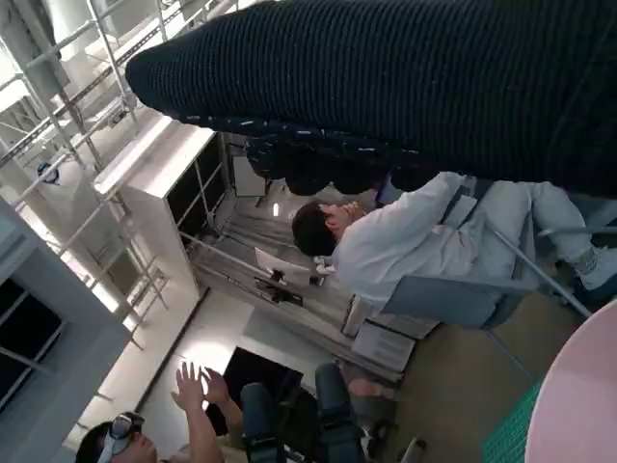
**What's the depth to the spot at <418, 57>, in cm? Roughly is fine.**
6 cm

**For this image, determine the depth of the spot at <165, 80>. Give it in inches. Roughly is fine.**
3 in

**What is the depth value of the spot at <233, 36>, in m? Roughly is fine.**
0.07 m

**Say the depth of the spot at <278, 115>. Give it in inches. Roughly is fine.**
3 in

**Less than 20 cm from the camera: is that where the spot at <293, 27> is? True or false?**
True

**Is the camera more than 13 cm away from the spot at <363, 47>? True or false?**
False

